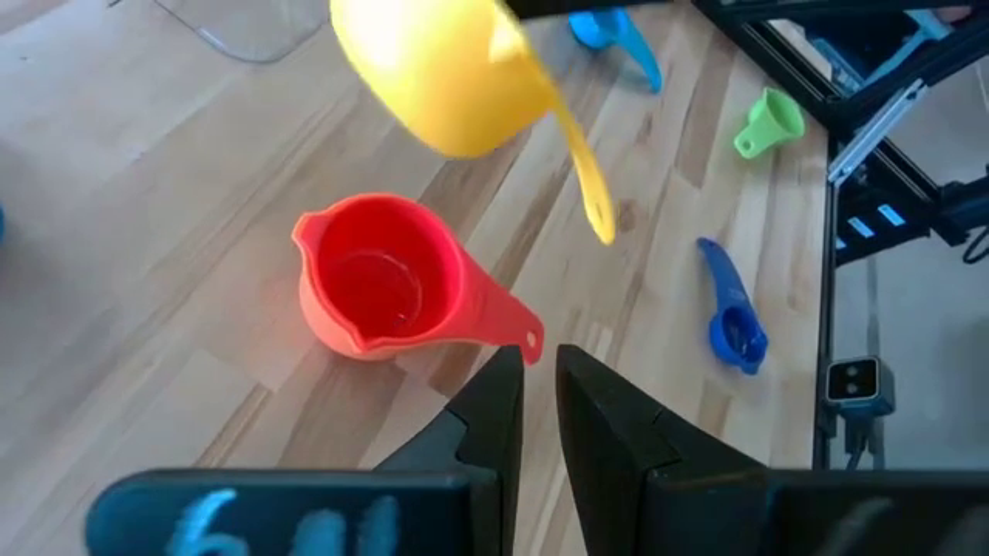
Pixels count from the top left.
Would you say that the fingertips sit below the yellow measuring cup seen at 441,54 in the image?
yes
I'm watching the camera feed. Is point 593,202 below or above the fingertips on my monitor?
above
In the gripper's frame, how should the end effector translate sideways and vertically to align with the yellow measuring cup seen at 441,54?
left: 2.5 cm / up: 6.7 cm
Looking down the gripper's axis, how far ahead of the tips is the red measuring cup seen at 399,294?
18.4 cm
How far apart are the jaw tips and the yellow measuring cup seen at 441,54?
8.4 cm
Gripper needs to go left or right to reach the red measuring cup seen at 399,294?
left
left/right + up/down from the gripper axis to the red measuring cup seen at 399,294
left: 7.0 cm / down: 5.4 cm
